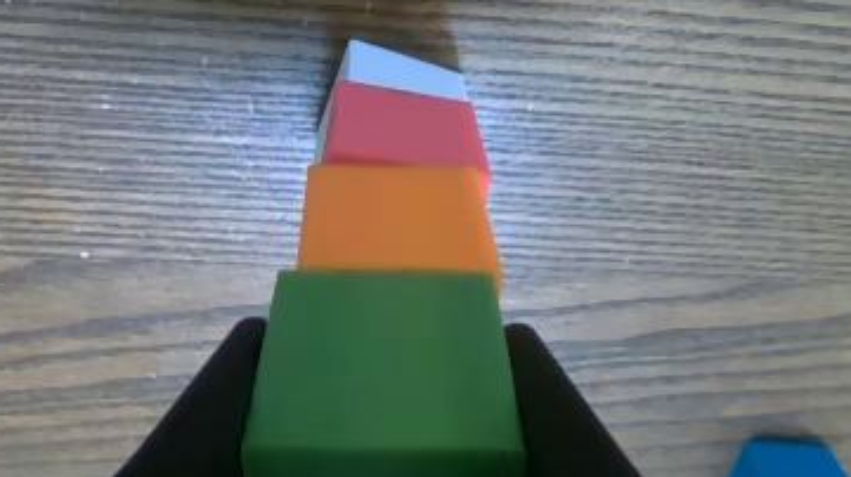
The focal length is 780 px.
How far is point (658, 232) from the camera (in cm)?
18.9
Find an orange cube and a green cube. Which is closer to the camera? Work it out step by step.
Orange cube: pixel (395, 216), depth ≈ 10.6 cm
Green cube: pixel (386, 447), depth ≈ 7.2 cm
Compare the depths: 7.2 < 10.6
Closer: green cube
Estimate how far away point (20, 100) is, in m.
0.170
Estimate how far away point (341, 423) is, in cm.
7.4
